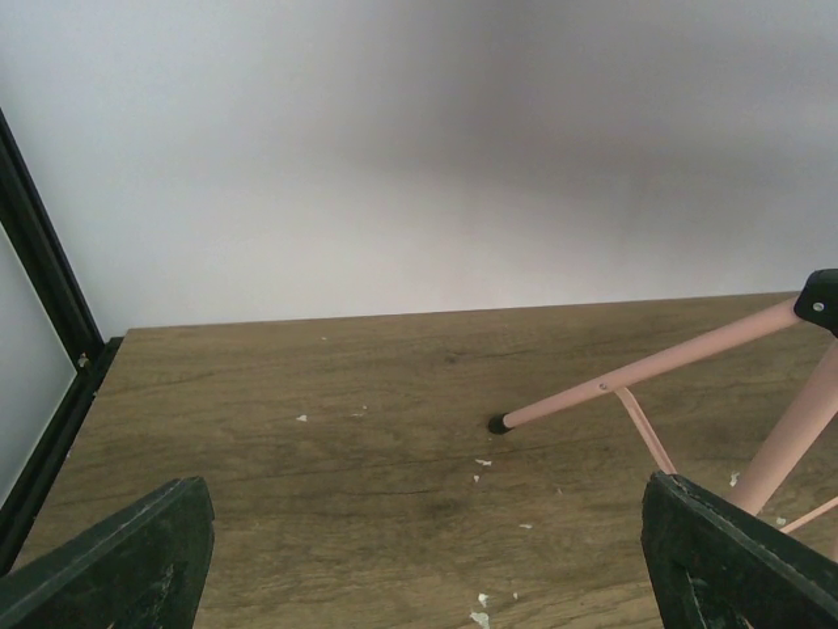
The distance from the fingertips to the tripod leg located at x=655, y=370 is 0.290 m.
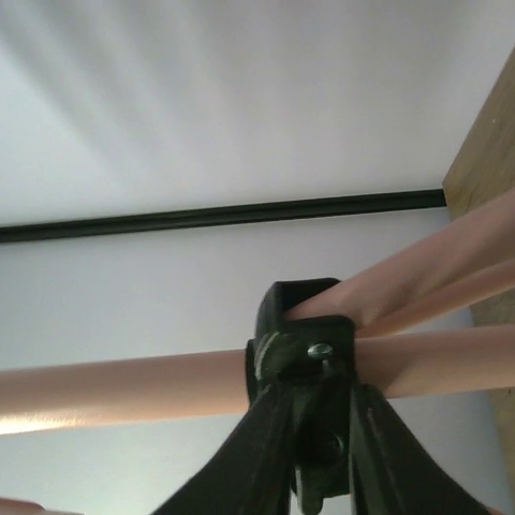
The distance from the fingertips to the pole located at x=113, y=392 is 0.059 m.
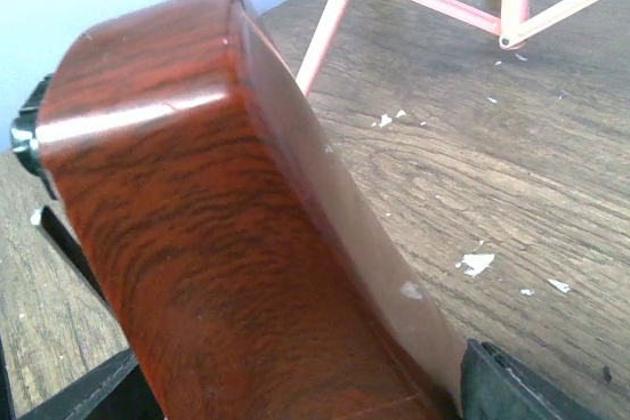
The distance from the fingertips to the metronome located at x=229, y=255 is 0.044 m.
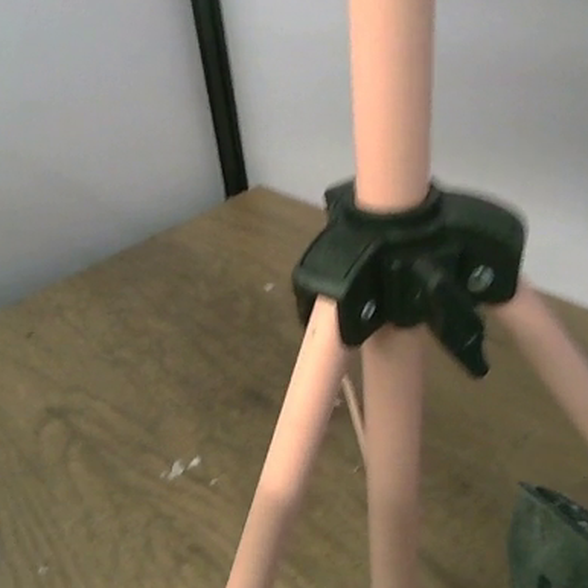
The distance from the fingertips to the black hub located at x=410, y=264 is 0.077 m.
